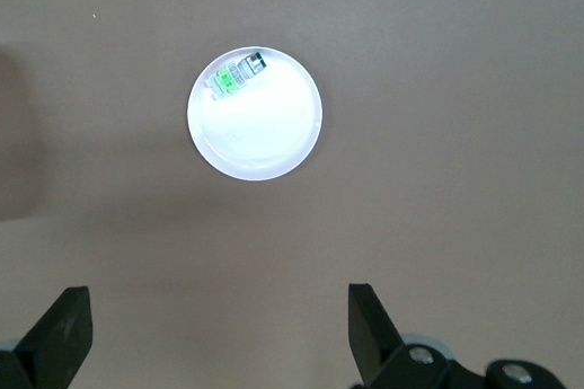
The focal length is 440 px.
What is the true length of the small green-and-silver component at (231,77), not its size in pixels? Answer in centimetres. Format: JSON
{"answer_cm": 7.7}
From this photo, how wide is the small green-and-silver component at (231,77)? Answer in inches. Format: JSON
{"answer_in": 1.4}
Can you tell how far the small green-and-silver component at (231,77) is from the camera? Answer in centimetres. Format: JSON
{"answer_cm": 58.1}
